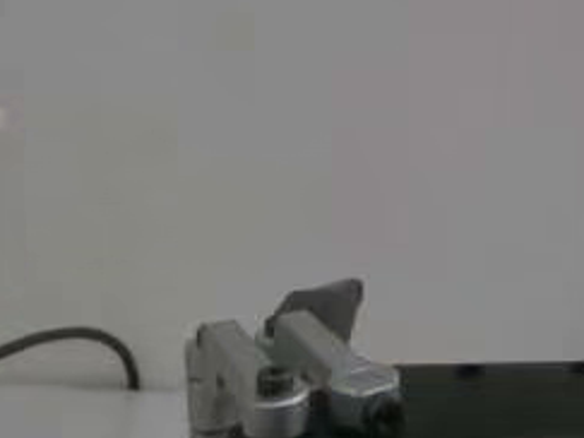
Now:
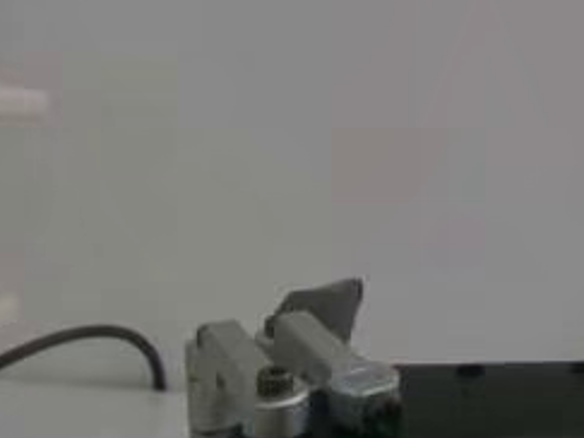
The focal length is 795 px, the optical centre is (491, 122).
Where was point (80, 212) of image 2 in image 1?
[52, 218]
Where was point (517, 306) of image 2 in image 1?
[481, 306]
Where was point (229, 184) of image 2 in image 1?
[198, 189]
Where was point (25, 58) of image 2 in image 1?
out of view
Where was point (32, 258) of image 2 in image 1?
[5, 263]
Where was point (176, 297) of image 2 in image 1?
[147, 300]
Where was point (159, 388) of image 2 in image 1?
[134, 389]
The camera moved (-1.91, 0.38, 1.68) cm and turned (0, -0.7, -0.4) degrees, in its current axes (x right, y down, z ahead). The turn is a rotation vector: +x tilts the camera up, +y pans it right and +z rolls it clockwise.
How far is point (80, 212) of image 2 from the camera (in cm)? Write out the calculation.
Same point in image 1: (52, 218)
Lens distortion: small
With the camera's turn undone = (52, 218) rotated by (0, 0.7, 0.4) degrees = (64, 214)
Parallax in x = 64 - 80 = -16 px
Pixels from centre = 64 - 491 = -427 px
Depth = (focal length × move right - pixels from centre × move ahead) / parallax = (795 × (-1.91) - (-427) × 1.68) / (-16) = (-1518.45 - (-717.36)) / (-16) = -801.09 / (-16) = 50.1 cm
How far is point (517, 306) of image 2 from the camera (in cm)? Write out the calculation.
Same point in image 1: (481, 306)
Lens distortion: small
With the camera's turn undone = (481, 306) rotated by (0, 0.7, 0.4) degrees = (489, 306)
Parallax in x = 489 - 517 = -28 px
Pixels from centre = 489 - 491 = -2 px
Depth = (focal length × move right - pixels from centre × move ahead) / parallax = (795 × (-1.91) - (-2) × 1.68) / (-28) = (-1518.45 - (-3.36)) / (-28) = -1515.09 / (-28) = 54.1 cm
